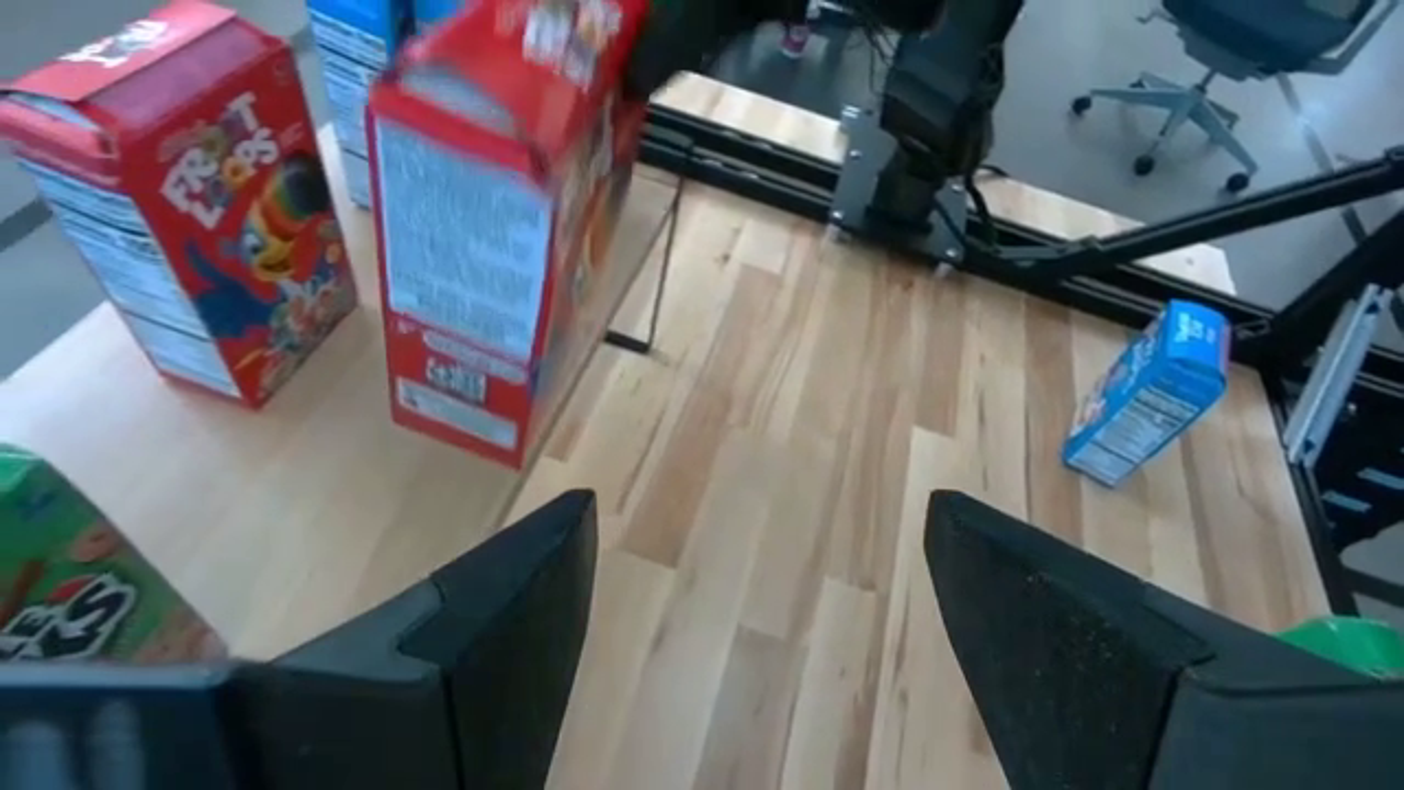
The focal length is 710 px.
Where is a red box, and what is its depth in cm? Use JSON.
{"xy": [159, 130], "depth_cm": 19.9}
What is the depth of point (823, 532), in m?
0.466
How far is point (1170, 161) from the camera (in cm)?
265.7
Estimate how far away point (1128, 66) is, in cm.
311.2
